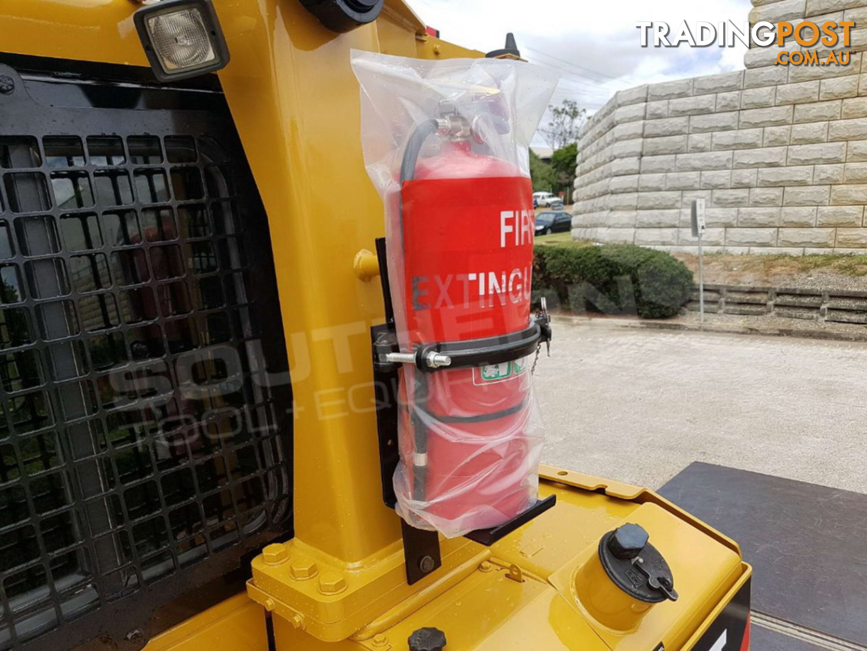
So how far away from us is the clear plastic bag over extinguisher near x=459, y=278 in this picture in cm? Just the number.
99.0
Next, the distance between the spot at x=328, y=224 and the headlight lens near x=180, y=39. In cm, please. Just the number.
29.0
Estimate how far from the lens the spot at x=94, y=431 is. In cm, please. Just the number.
101.9
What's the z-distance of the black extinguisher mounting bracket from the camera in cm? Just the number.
100.9
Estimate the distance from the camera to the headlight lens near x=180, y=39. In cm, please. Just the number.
95.2
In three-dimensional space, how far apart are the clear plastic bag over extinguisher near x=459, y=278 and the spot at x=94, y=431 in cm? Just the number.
50.6
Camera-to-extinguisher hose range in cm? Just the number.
104.4
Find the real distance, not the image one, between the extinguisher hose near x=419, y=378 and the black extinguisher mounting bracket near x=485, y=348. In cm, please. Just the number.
9.9
